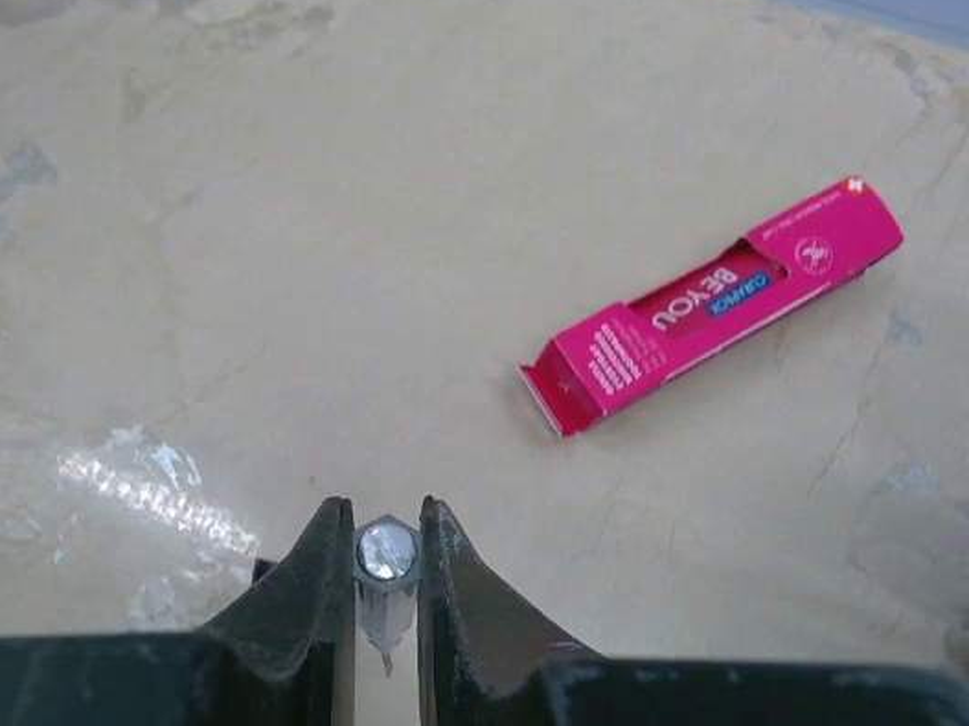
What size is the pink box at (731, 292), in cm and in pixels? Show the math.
Real size: about 17.0 cm
Edges: (538, 400), (885, 207)
Apparent size = sqrt((885 - 538)^2 + (400 - 207)^2) = 397 px
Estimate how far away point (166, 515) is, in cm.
29.4
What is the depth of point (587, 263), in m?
0.333
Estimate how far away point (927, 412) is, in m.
0.310
